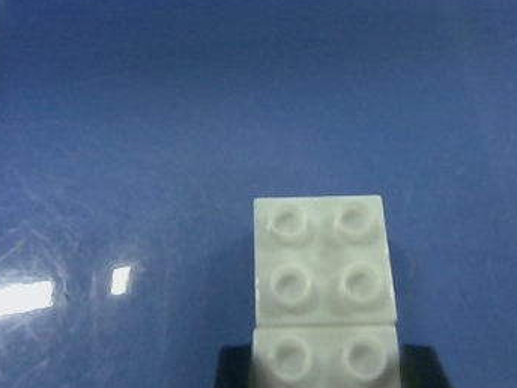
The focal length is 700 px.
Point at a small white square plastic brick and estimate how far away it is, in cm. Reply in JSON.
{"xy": [323, 272], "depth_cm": 16.1}
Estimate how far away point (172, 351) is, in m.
0.172
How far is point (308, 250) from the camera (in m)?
0.165
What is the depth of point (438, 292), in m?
0.182
